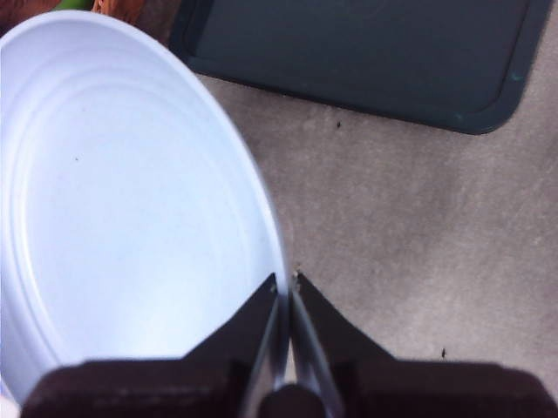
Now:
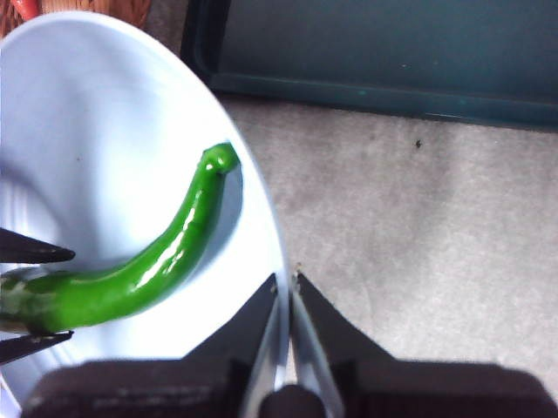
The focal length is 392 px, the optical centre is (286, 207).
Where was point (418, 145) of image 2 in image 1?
[338, 124]
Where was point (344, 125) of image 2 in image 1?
[289, 106]
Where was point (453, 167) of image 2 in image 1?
[359, 140]
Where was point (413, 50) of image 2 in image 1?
[340, 59]
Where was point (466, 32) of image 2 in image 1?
[374, 53]
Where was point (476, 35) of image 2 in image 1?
[380, 55]
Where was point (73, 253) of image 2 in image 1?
hidden
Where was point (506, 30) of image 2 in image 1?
[399, 54]
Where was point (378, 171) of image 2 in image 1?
[309, 139]
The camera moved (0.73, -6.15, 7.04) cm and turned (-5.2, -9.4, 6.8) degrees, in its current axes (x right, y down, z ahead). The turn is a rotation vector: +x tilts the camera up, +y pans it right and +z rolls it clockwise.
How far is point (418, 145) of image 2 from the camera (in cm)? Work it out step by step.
Same point in image 1: (338, 124)
Lens distortion: small
Corrected for the turn = (338, 124) rotated by (5.2, 9.4, -6.8) degrees = (394, 72)
Shift in y = 72 - 145 = -73 px
Pixels from centre = 72 - 207 = -135 px
Depth = (focal length * move down - pixels from centre * move ahead) / shift = (392 * (-6.15) - (-135) * 7.04) / (-73) = (-2410.8 - (-950.4)) / (-73) = -1460.4 / (-73) = 20.0 cm
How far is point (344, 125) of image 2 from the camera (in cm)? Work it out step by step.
Same point in image 1: (289, 106)
Lens distortion: small
Corrected for the turn = (289, 106) rotated by (5.2, 9.4, -6.8) degrees = (340, 62)
Shift in y = 62 - 125 = -63 px
Pixels from centre = 62 - 207 = -145 px
Depth = (focal length * move down - pixels from centre * move ahead) / shift = (392 * (-6.15) - (-145) * 7.04) / (-63) = (-2410.8 - (-1020.8)) / (-63) = -1390 / (-63) = 22.1 cm
